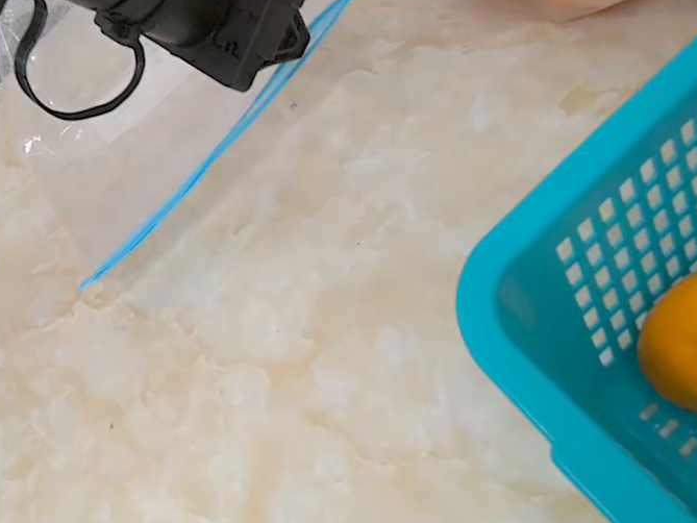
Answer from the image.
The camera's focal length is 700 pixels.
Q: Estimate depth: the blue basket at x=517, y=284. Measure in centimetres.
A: Approximately 26.3 cm.
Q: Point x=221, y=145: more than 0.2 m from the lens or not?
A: Yes.
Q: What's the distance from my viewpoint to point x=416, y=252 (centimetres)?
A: Approximately 38.9 cm.
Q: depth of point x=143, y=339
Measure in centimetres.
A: Approximately 41.9 cm.
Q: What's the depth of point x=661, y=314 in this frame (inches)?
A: Approximately 11.7 in.
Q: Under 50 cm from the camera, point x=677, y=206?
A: Yes.
